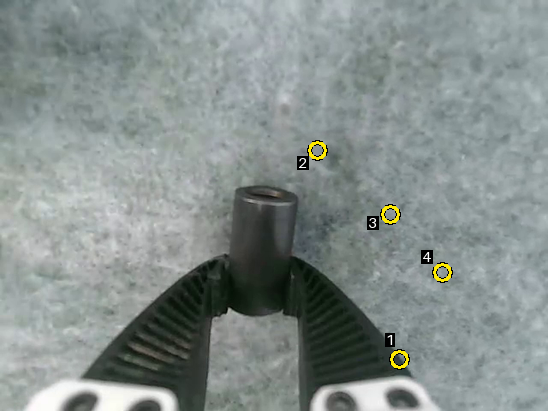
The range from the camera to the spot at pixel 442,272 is 12.8 centimetres.
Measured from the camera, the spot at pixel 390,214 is 12.4 centimetres away.
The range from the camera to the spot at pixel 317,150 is 11.9 centimetres.
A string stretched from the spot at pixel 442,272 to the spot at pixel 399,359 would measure 5.3 centimetres.
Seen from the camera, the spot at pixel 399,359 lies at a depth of 8.4 centimetres.
